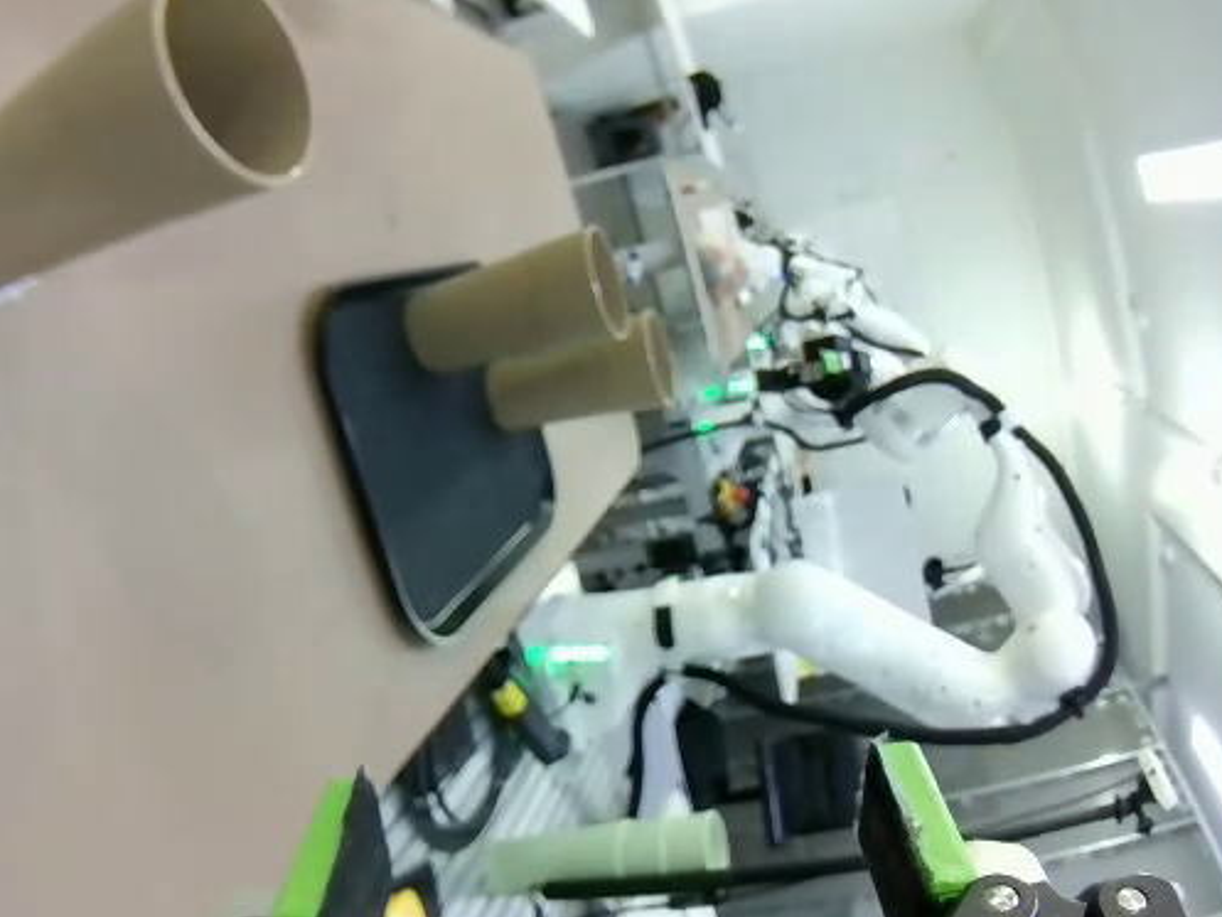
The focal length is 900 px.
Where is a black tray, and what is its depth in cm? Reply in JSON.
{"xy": [453, 492], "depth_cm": 71.2}
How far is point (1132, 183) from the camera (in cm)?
325.0
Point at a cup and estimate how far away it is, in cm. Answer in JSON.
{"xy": [173, 111], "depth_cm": 24.0}
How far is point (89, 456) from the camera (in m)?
0.38
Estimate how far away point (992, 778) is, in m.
3.80
